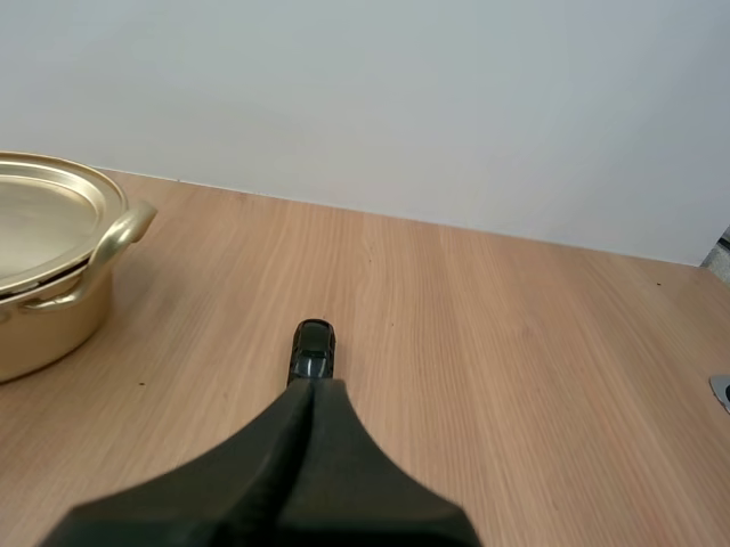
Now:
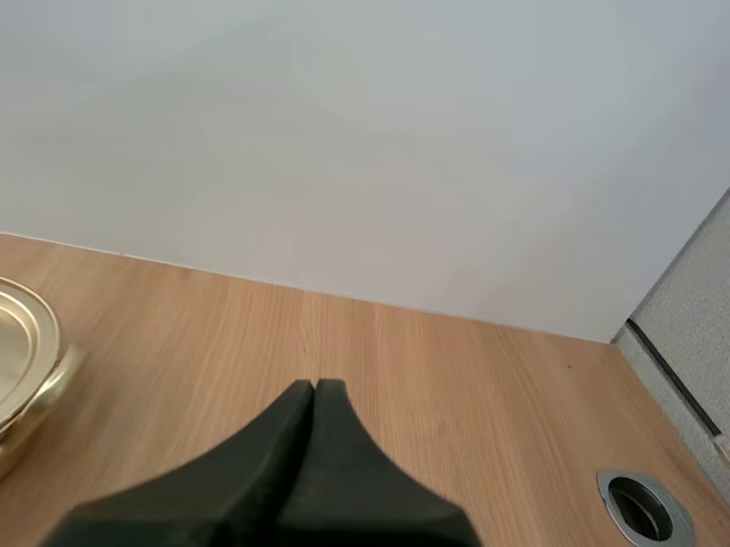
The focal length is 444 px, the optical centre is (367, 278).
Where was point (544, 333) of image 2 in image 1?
[625, 256]
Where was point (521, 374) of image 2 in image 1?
[606, 289]
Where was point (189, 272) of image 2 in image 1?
[246, 196]
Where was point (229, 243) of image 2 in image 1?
[286, 161]
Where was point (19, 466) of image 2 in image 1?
[90, 342]
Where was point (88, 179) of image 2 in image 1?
[146, 96]
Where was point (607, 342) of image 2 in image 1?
[697, 265]
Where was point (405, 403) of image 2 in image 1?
[482, 308]
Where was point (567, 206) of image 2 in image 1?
[652, 96]
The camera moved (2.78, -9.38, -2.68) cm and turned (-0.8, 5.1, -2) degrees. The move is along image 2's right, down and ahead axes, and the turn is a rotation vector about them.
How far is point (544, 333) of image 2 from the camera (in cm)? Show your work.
Match in image 1: (625, 256)
Lens distortion: small
With the camera's turn undone = (625, 256) rotated by (0.8, -5.1, 2) degrees = (575, 259)
Parallax in y = 259 − 333 = -74 px
Pixels from centre = 259 − 278 = -19 px
Depth = (focal length × move down − pixels from centre × move ahead) / parallax = (444 × (-9.38) − (-19) × (-2.68)) / (-74) = (-4164.72 − 50.92) / (-74) = -4215.64 / (-74) = 57.0 cm
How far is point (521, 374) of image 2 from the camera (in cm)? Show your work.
Match in image 1: (606, 289)
Lens distortion: small
With the camera's turn undone = (606, 289) rotated by (0.8, -5.1, 2) degrees = (557, 290)
Parallax in y = 290 − 374 = -84 px
Pixels from centre = 290 − 278 = 12 px
Depth = (focal length × move down − pixels from centre × move ahead) / parallax = (444 × (-9.38) − 12 × (-2.68)) / (-84) = (-4164.72 − (-32.16)) / (-84) = -4132.56 / (-84) = 49.2 cm
